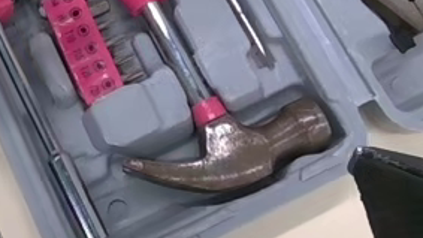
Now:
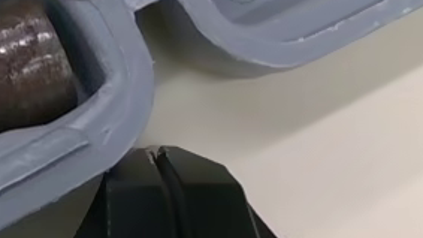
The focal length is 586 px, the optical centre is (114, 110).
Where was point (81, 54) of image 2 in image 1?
[333, 124]
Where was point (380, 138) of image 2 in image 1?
out of view
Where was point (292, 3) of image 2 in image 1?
out of view
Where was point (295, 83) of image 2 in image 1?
out of view
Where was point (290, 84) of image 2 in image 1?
out of view
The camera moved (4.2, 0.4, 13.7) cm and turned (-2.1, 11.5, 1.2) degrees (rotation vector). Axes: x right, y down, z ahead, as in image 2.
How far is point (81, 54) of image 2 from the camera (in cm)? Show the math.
Same point in image 1: (333, 124)
Lens distortion: small
With the camera's turn undone = (333, 124) rotated by (2.1, -11.5, -1.2) degrees = (207, 99)
Disparity in x = 207 − 81 = 126 px
Pixels from centre = 207 − 114 = 93 px
Depth = (focal length × move right − pixels from centre × move ahead) ÷ disparity = (586 × 4.2 − 93 × 13.7) ÷ 126 = (2461.2 − 1274.1) ÷ 126 = 1187.1 ÷ 126 = 9.4 cm
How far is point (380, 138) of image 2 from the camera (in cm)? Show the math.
Same point in image 1: out of view, so can't triangulate
Depth by eye ≈ 11.2 cm
